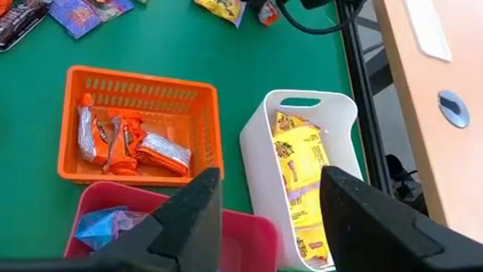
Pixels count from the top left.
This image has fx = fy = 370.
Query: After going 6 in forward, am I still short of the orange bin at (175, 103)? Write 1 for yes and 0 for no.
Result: 1
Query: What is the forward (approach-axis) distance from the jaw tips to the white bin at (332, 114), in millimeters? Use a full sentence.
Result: To be level with the white bin at (332, 114), the gripper must still advance 350 mm.
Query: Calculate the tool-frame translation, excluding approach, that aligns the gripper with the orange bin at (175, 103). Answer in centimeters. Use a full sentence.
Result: Move the gripper 7.8 cm to the left and 6.8 cm down.
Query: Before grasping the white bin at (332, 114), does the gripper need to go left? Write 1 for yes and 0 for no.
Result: 0
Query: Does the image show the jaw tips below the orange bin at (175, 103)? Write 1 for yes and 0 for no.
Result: 1.
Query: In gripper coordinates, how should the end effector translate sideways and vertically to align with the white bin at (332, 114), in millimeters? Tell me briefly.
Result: You'd move 114 mm to the right and 95 mm down.
